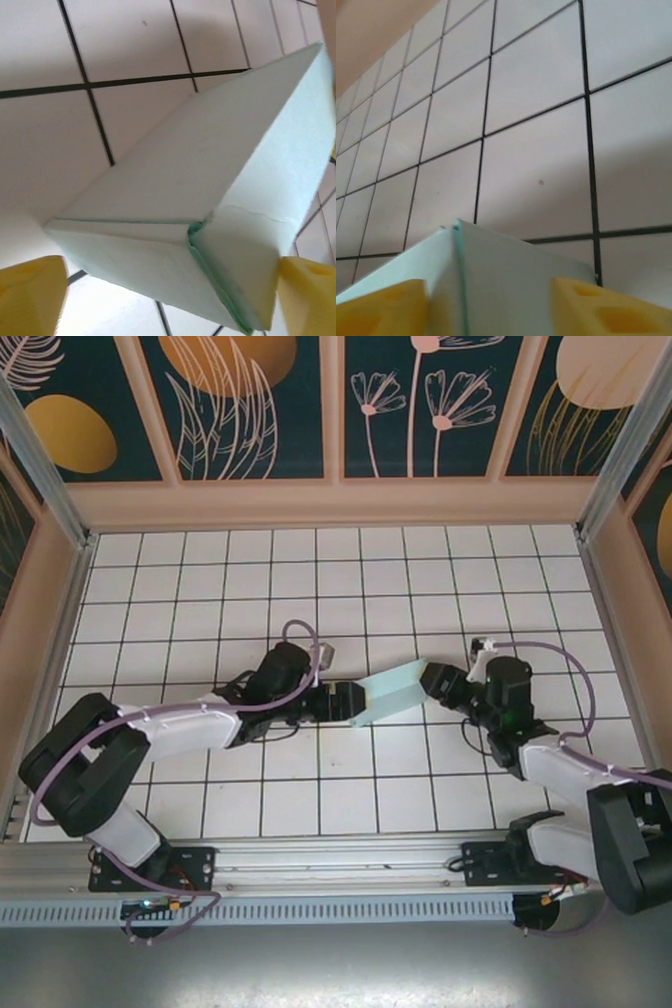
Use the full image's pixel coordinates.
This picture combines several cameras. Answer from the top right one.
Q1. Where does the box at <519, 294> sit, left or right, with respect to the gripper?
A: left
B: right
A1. B

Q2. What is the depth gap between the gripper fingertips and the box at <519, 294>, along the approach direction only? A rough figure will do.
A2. 7 mm

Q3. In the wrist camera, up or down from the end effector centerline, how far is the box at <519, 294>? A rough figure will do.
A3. 8 mm down

